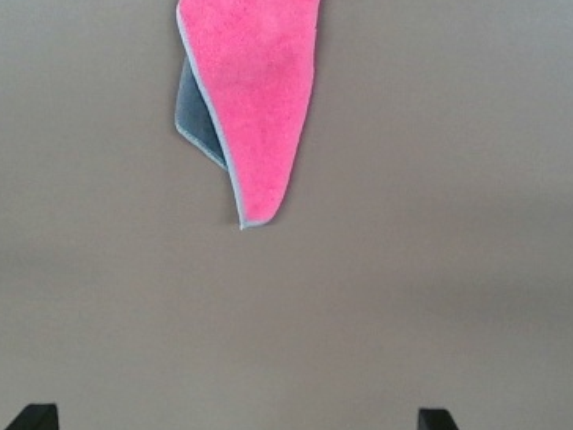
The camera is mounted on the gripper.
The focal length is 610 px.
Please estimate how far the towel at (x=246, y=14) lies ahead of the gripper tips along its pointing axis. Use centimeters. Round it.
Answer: I'd say 39cm.
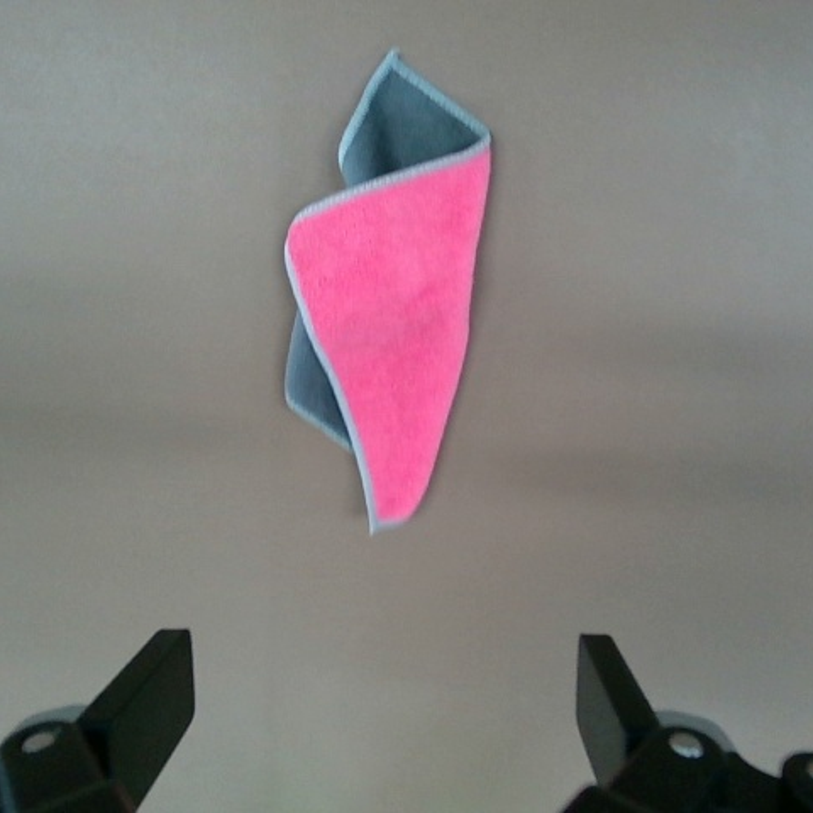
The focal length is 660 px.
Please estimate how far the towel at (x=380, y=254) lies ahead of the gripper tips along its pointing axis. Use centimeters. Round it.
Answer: I'd say 27cm.
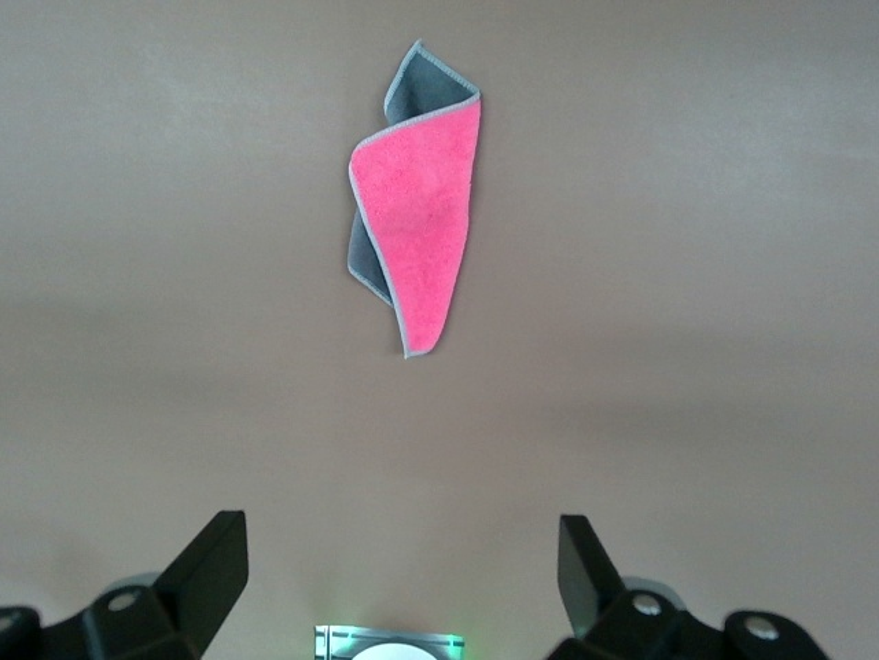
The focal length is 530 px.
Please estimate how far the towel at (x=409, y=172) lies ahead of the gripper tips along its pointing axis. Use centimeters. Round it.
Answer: I'd say 39cm.
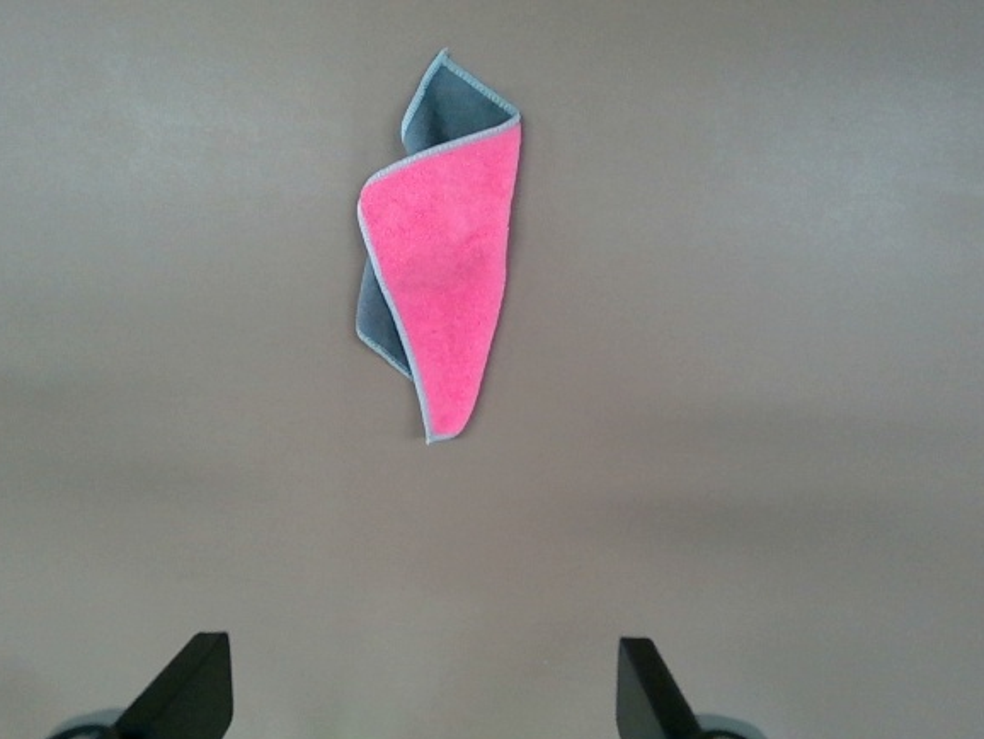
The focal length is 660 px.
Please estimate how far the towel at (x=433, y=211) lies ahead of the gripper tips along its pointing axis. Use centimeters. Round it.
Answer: I'd say 39cm.
